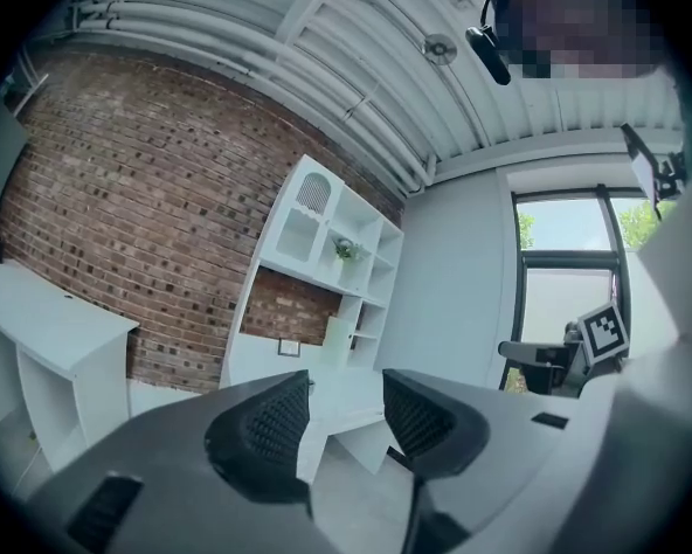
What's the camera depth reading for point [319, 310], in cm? 139cm
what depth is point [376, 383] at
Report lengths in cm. 114cm
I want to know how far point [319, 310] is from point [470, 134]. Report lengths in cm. 224cm
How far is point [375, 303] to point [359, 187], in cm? 115cm
